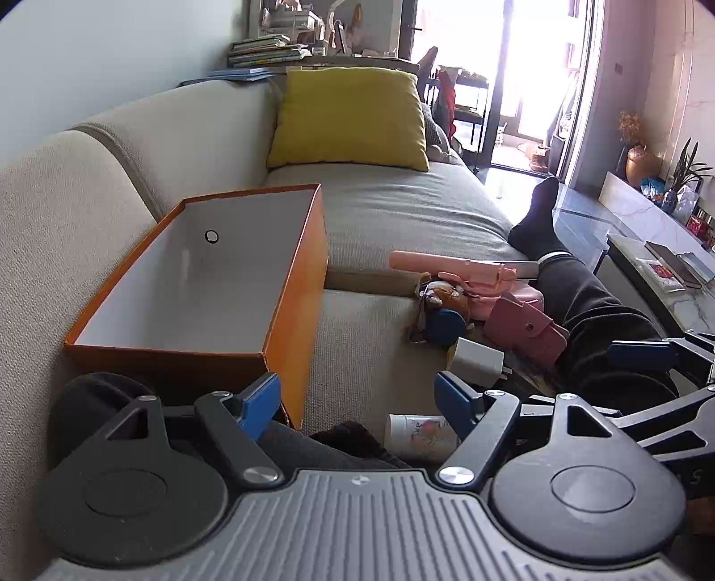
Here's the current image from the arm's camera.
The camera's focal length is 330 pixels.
Does the gap between the lens and the pink wallet at (527,330) exceed 17 cm? Answer in JSON.
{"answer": true}
Estimate the camera's range to the open orange box at (295,285). Report lengths in centimetres. Answer in JSON.
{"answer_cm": 31.1}
By how much does the camera's distance to the black sock at (538,225) exceed its distance to the white charger at (476,359) in centimetres? Answer in JSON.
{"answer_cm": 28.2}
Depth of the brown plush toy at (447,295) from the viewer in centimetres? Answer in JSON.
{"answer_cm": 40.3}
Which object lies further away from the lens, pixel (169,267) or the yellow cushion at (352,115)? Answer in JSON.
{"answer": "yellow cushion at (352,115)"}
Could you estimate how far the pink selfie stick at (456,267) is from the camera in centimetres? Answer in JSON.
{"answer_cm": 45.2}
Determine whether the beige sofa at (380,339) is positioned at a distance of less than 32 cm from the camera. Answer in JSON.
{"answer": false}
what is the distance from camera to the white tube at (419,435) minus the distance to pixel (266,351)
Report lengths in centimetres. Answer in JSON.
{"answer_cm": 7.1}
